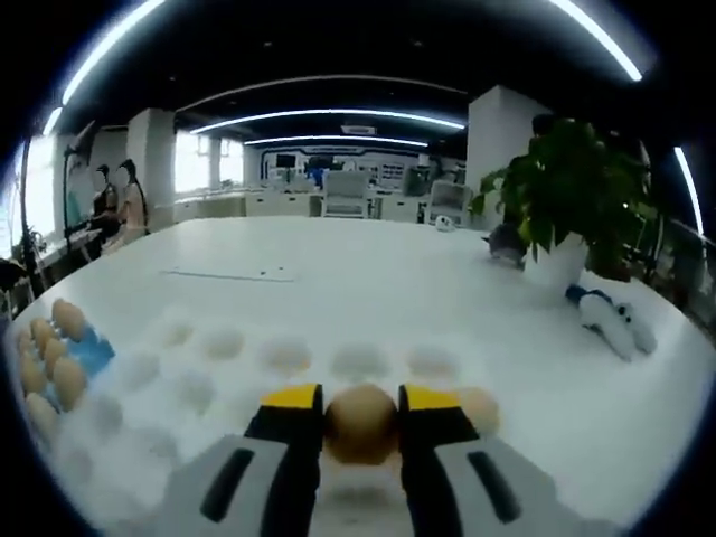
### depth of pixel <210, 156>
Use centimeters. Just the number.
465.4

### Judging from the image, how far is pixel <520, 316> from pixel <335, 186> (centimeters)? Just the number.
227.5

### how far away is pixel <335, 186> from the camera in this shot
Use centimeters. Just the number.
226.7

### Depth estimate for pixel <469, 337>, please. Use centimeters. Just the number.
23.2

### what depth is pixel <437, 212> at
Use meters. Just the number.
2.422

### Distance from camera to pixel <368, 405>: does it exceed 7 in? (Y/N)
N

